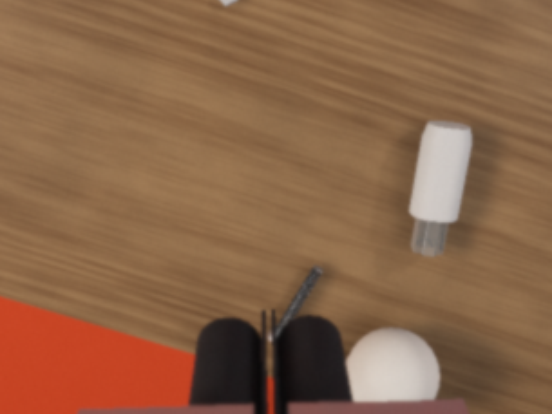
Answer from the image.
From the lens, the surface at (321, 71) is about 285 mm away.
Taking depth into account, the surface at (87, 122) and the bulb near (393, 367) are 151 mm apart.
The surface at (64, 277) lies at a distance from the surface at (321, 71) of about 136 mm.
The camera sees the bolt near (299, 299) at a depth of 311 mm.
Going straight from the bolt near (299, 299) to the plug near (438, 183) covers 74 mm.
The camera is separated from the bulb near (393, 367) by 291 mm.
